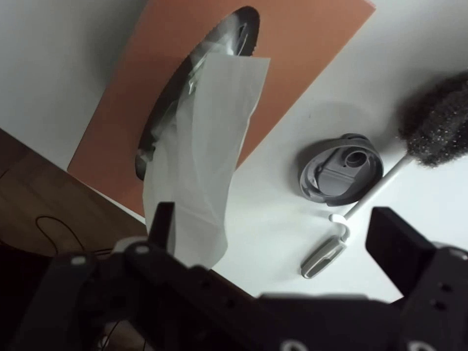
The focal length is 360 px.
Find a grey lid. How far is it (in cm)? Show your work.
Location: (338, 172)
Endpoints: (312, 201), (370, 143)
Span in the image = √((370 − 312)² + (201 − 143)²) = 82 px
Real span ≈ 9.2 cm
Distance from the camera = focal length × real span / span in the image = 360 × 9.2 / 82 = 40.4 cm
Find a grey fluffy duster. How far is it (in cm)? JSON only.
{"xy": [463, 115], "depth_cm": 29.5}
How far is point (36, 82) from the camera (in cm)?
41.1
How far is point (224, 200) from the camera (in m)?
0.18
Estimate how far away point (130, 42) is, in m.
0.24
